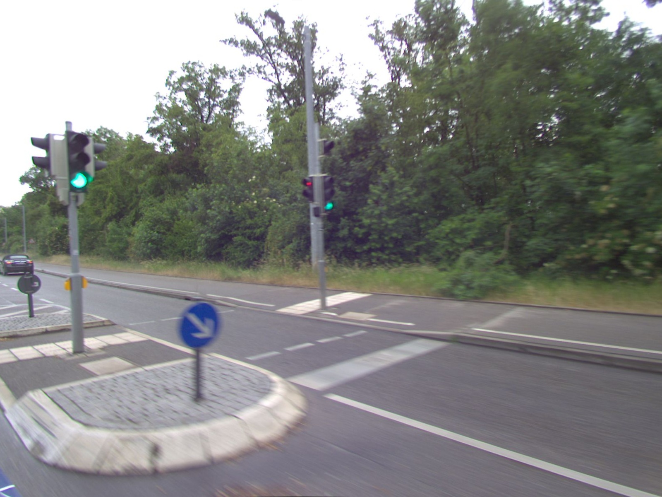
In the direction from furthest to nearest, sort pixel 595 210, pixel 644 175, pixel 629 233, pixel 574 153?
1. pixel 574 153
2. pixel 595 210
3. pixel 629 233
4. pixel 644 175

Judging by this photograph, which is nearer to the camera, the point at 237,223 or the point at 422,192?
the point at 422,192

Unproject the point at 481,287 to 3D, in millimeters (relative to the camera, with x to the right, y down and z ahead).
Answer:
(3458, 879, 9876)

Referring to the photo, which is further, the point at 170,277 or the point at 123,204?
the point at 123,204

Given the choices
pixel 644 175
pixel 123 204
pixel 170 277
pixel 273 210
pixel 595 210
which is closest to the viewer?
pixel 644 175

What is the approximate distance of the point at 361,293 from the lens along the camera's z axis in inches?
464

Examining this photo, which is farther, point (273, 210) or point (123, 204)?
point (123, 204)

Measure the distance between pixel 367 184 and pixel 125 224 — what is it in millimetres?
26024

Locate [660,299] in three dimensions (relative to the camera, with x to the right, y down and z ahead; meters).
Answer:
(6.01, 0.91, 8.05)

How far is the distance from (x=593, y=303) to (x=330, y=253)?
8999mm

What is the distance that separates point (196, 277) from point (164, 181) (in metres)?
21.6

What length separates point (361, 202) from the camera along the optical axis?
16.6 meters

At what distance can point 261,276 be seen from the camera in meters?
17.2

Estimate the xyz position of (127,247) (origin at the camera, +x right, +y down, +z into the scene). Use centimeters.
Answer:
(-1685, -13, 3294)

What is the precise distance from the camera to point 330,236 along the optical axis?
16.8 m

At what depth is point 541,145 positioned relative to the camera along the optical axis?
14.7m

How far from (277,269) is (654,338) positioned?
10.7m

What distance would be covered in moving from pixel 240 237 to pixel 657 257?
16125 millimetres

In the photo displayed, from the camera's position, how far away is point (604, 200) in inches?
428

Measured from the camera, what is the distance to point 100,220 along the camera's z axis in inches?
1472

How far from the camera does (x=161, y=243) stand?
25482 millimetres

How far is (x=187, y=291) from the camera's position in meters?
14.2

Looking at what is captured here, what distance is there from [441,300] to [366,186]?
7.50 meters
